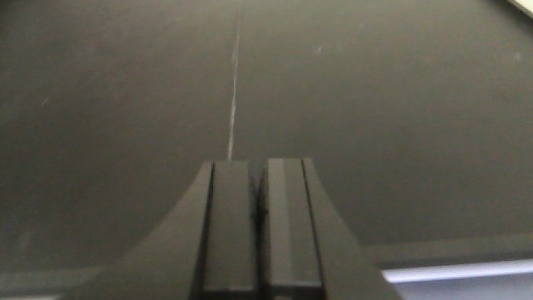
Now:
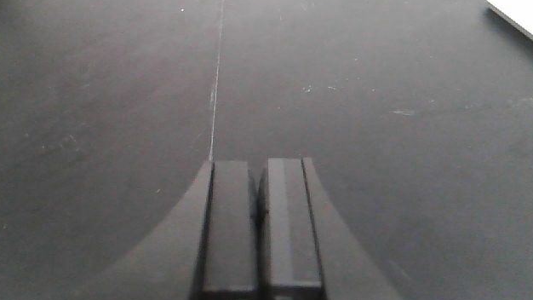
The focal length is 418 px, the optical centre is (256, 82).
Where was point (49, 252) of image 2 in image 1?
[101, 169]
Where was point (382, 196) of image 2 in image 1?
[378, 129]
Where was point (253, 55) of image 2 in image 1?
[269, 23]
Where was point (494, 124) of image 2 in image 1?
[478, 75]
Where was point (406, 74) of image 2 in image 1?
[405, 37]
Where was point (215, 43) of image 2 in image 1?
[235, 14]
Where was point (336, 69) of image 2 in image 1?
[343, 34]
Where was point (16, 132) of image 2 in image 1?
[64, 83]
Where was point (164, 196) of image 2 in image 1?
[194, 129]
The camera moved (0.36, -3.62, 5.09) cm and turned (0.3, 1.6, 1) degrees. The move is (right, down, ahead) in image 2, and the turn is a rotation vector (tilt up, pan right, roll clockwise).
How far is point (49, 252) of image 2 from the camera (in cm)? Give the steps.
Same point in image 1: (101, 169)
Lens distortion: small
With the camera's turn undone = (101, 169) rotated by (-0.3, -1.6, -1) degrees = (89, 175)
Shift in y = 175 - 252 = -77 px
Pixels from centre = 175 - 82 = 93 px
Depth = (focal length · move down - pixels from centre · move ahead) / shift = (418 · (-3.62) - 93 · 5.09) / (-77) = (-1513.16 - 473.37) / (-77) = -1986.53 / (-77) = 25.8 cm
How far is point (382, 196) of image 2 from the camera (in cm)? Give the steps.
Same point in image 1: (378, 129)
Lens distortion: small
With the camera's turn undone = (378, 129) rotated by (-0.3, -1.6, -1) degrees = (366, 129)
Shift in y = 129 - 196 = -67 px
Pixels from centre = 129 - 82 = 47 px
Depth = (focal length · move down - pixels from centre · move ahead) / shift = (418 · (-3.62) - 47 · 5.09) / (-67) = (-1513.16 - 239.23) / (-67) = -1752.39 / (-67) = 26.2 cm
